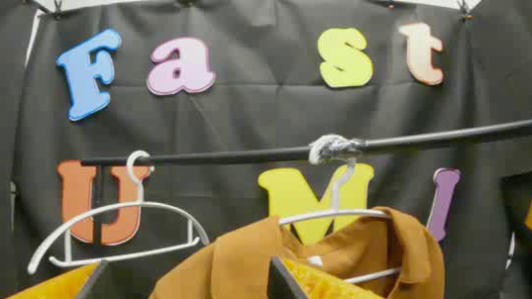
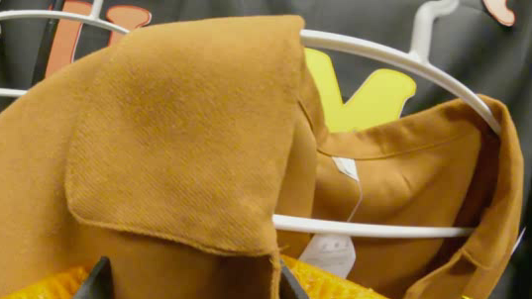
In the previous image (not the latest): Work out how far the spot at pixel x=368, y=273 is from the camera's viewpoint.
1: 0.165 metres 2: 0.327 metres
2
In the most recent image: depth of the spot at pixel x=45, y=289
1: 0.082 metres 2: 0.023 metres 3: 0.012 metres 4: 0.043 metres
1
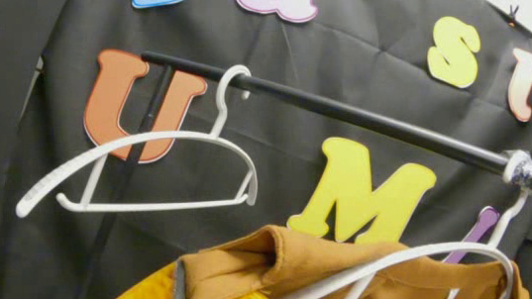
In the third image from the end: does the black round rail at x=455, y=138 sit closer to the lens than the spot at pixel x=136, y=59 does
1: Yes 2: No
1
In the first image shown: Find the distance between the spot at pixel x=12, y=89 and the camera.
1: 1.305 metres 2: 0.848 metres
2
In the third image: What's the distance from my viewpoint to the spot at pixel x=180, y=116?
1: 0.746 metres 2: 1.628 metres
1
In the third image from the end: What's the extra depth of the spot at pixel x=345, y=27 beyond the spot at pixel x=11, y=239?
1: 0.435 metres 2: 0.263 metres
2
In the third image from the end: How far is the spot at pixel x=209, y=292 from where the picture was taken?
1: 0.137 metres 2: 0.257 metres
2
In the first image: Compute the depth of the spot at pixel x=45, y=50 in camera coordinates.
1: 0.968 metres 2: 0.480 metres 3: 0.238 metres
1
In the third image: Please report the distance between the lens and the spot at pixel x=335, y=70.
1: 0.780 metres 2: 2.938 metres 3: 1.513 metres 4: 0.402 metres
1
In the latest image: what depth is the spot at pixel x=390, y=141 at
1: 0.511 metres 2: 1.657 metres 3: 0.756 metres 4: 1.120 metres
3
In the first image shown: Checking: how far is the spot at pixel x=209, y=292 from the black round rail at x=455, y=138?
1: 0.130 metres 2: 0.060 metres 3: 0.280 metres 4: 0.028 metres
3
